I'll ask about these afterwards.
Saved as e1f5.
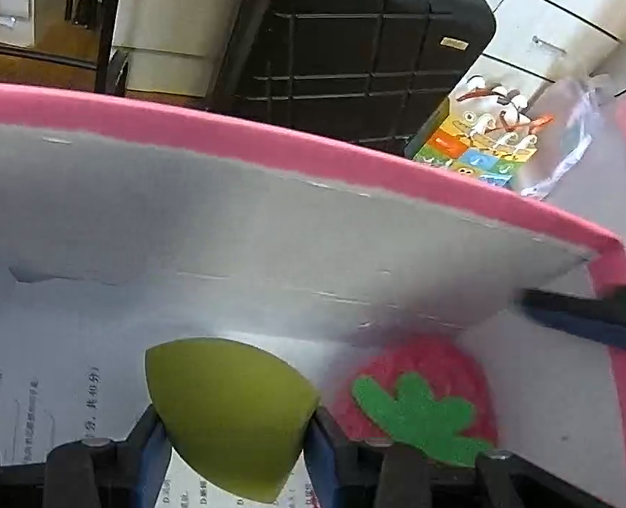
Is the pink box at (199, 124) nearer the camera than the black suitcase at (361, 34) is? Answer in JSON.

{"value": true}

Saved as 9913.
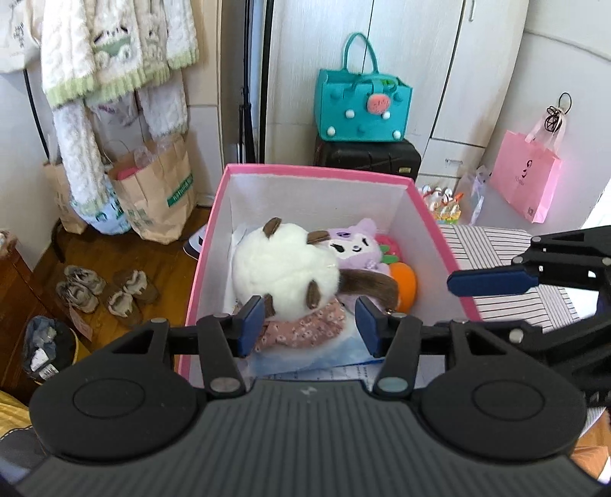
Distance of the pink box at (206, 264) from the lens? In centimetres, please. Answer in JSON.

{"value_cm": 20.8}

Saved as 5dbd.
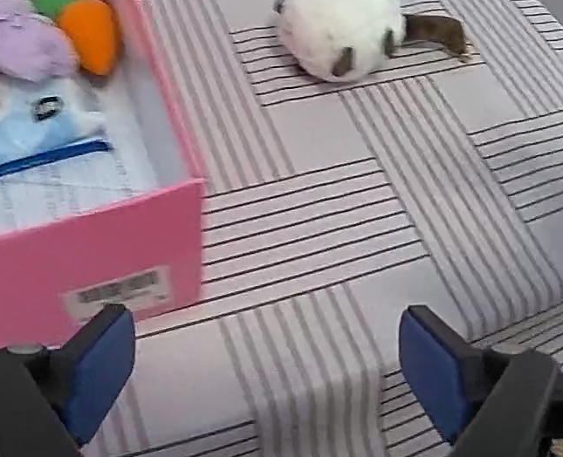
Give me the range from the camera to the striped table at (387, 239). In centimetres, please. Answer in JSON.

{"value_cm": 37.9}

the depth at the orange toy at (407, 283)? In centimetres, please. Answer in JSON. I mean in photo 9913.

{"value_cm": 27.1}

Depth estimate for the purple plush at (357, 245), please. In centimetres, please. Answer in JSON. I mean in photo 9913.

{"value_cm": 27.2}

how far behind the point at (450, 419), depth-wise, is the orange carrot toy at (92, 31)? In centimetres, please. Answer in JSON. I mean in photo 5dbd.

{"value_cm": 27.0}

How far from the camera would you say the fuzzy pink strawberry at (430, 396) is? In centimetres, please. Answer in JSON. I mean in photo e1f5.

{"value_cm": 18.9}

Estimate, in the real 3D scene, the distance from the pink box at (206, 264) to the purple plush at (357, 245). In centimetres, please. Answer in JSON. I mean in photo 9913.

{"value_cm": 14.1}

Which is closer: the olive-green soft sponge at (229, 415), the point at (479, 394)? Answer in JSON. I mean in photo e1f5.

{"value": "olive-green soft sponge at (229, 415)"}

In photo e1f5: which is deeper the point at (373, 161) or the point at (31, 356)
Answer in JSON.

{"value": "point at (31, 356)"}

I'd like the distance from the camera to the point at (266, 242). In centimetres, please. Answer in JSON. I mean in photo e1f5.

{"value_cm": 15.1}

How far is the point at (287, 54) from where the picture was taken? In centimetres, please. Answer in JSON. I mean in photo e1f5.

{"value_cm": 73.7}

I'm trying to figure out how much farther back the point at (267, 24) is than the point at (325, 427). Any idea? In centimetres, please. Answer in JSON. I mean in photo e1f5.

{"value_cm": 56.8}

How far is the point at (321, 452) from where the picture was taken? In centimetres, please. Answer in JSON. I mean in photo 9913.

{"value_cm": 3.7}

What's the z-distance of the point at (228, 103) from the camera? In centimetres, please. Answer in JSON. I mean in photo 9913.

{"value_cm": 109.3}

